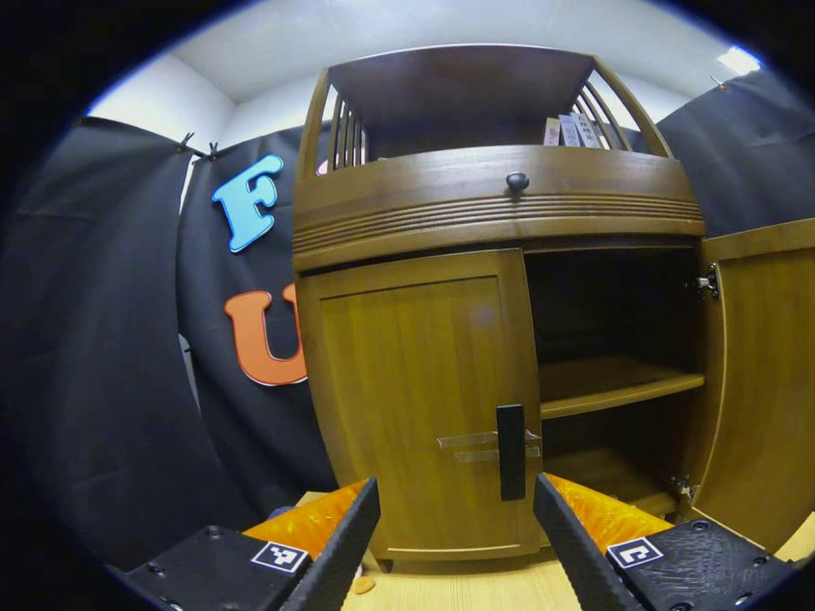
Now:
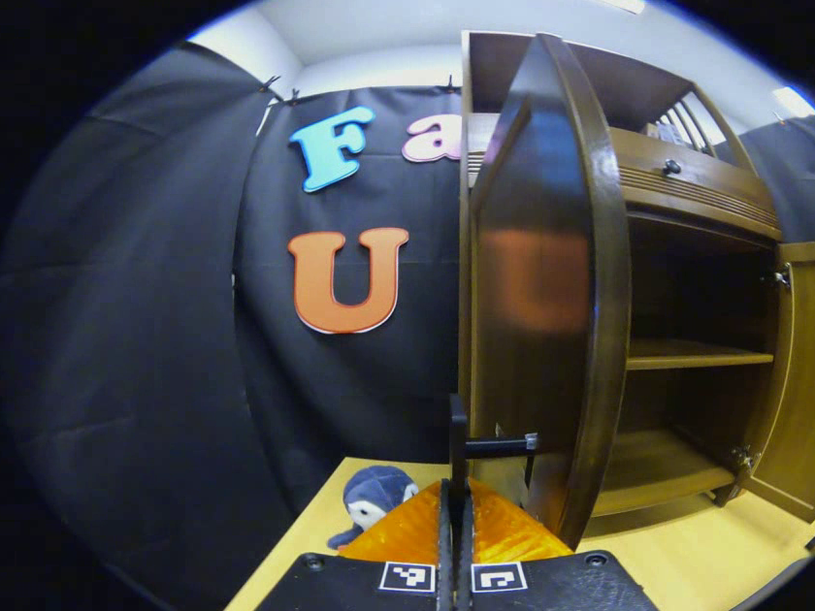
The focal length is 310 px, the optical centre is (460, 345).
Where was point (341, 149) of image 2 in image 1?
[256, 205]
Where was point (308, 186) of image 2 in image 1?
[233, 247]
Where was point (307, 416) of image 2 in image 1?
[270, 459]
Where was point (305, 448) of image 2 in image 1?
[276, 483]
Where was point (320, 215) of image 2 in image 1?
[247, 275]
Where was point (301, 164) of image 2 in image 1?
[224, 224]
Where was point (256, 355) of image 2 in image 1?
[219, 408]
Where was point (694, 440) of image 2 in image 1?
[640, 460]
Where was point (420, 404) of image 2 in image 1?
hidden
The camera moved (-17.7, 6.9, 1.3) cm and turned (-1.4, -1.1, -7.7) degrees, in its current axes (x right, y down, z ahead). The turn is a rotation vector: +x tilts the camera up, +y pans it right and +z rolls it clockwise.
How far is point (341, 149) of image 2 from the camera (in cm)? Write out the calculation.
Match in image 1: (256, 205)
Lens distortion: too large to triangulate
Depth ≈ 65.6 cm
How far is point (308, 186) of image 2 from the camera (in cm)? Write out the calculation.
Match in image 1: (233, 247)
Lens distortion: too large to triangulate
Depth ≈ 65.8 cm
